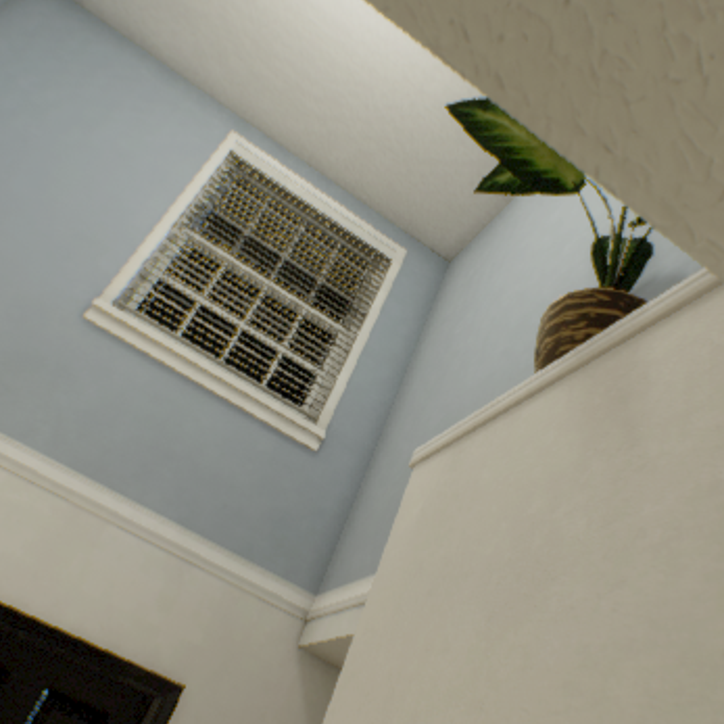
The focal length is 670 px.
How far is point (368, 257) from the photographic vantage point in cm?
441

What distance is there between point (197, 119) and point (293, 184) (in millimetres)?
664

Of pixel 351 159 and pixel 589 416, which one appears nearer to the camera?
pixel 589 416

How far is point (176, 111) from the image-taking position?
13.3ft

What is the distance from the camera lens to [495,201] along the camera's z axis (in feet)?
13.4

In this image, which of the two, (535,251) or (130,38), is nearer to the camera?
(535,251)

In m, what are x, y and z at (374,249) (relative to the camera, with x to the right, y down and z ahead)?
(0.09, -0.72, 4.39)

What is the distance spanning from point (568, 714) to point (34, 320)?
3.04 m

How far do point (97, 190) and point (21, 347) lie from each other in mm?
991

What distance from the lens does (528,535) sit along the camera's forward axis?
1.01 meters

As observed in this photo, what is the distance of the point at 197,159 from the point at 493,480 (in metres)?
3.31

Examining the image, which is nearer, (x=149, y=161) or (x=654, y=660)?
(x=654, y=660)

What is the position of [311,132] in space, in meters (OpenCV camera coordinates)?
(-0.30, -1.38, 4.17)

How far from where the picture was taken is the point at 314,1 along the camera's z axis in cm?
356

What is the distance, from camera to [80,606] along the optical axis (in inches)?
107

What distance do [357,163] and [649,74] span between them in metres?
3.70

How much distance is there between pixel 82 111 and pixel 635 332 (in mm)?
3582

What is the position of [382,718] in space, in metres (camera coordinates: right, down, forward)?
(0.04, 0.60, 1.09)

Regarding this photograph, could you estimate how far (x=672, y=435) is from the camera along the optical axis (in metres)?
0.85

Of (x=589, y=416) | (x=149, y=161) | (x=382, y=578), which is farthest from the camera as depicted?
(x=149, y=161)

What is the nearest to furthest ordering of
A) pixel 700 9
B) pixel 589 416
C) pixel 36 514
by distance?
pixel 700 9 < pixel 589 416 < pixel 36 514

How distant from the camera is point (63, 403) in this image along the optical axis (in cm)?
304

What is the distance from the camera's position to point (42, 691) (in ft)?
8.69
